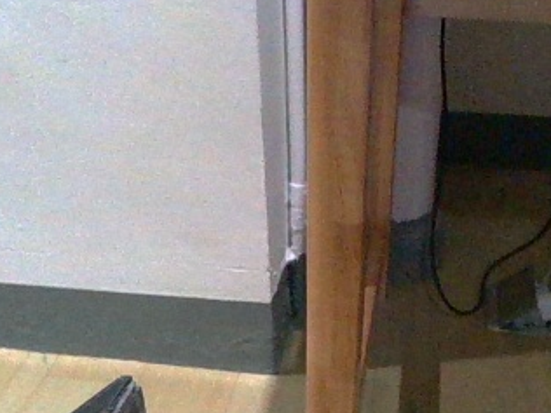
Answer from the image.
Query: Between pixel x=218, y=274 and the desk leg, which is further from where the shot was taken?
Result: Of the pair the desk leg and pixel x=218, y=274, the one farther out is pixel x=218, y=274.
